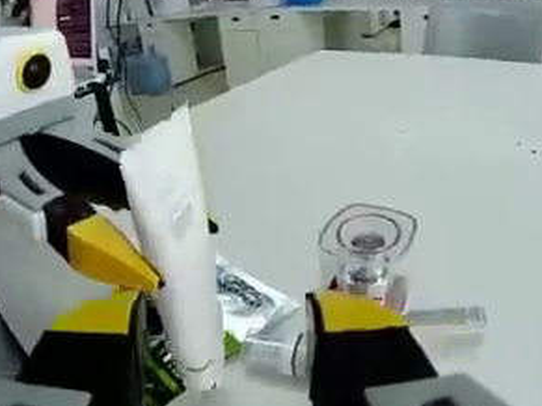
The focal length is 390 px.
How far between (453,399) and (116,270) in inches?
5.83

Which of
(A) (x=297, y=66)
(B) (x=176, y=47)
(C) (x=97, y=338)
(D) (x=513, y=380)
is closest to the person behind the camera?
(C) (x=97, y=338)

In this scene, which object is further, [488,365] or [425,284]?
[425,284]

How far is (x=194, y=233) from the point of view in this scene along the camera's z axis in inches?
7.35

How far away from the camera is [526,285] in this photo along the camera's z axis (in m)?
0.31

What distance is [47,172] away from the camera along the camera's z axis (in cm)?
23.3

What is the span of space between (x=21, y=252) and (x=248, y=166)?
13.64 inches

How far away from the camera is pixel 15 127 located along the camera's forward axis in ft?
0.64

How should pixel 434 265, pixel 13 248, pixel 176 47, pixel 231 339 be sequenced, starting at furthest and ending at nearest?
1. pixel 176 47
2. pixel 13 248
3. pixel 434 265
4. pixel 231 339

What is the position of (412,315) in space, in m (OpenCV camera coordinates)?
(0.109, 0.091, 0.283)

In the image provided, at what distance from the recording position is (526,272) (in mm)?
321

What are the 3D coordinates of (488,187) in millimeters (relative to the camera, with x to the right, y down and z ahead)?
(279, -7, 450)

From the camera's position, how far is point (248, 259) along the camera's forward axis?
0.41 metres

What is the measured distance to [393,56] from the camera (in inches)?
41.86

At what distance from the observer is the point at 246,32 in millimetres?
2857

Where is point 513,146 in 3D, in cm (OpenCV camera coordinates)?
(37.8, -6.7, 52.4)

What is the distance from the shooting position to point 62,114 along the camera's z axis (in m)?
0.23

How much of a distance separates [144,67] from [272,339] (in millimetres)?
3672

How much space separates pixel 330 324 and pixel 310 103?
0.73 m

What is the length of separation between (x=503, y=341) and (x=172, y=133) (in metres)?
0.29

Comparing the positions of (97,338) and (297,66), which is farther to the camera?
(297,66)

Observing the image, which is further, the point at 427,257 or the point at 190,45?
the point at 190,45

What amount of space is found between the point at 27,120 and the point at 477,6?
1.29 meters
